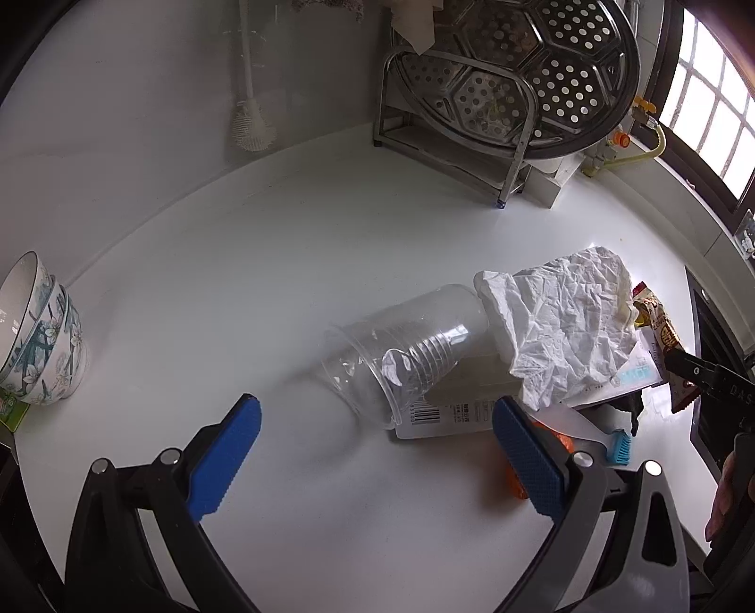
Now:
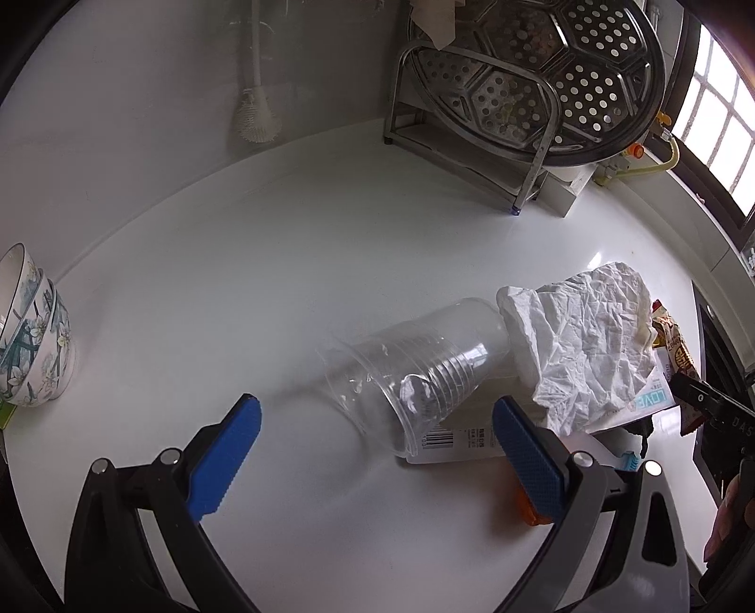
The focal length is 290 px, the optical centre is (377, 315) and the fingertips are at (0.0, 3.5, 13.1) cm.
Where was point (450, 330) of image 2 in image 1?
[433, 313]
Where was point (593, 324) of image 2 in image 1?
[571, 304]
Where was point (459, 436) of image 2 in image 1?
[445, 412]
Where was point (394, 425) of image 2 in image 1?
[385, 404]
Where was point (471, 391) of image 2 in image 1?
[451, 367]
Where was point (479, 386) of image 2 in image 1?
[459, 363]
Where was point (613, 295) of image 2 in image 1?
[592, 277]
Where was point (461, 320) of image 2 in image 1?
[443, 305]
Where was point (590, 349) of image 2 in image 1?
[568, 327]
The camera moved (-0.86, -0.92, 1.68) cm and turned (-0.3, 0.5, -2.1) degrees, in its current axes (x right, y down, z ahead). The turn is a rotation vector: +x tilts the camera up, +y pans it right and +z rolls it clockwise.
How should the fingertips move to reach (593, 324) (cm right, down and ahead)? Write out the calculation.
Same point in image 1: (571, 304)
Lens distortion: too large to triangulate
Depth by eye ≈ 14.4 cm
Right of the camera ≈ 13.5 cm
Down from the camera ≈ 0.5 cm
Offset = (right, down, depth) - fingertips = (13.5, 0.5, 14.4) - (0.0, 3.5, 13.1) = (13.5, -3.0, 1.3) cm
If I closed now, would that point be between the fingertips? no
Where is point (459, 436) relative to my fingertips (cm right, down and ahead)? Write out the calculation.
Same point in image 1: (445, 412)
Lens distortion: too large to triangulate
Depth by eye ≈ 14.8 cm
Right of the camera ≈ 4.6 cm
Down from the camera ≈ 6.8 cm
Offset = (right, down, depth) - fingertips = (4.6, 6.8, 14.8) - (0.0, 3.5, 13.1) = (4.6, 3.3, 1.7) cm
If I closed now, would that point be between the fingertips? no
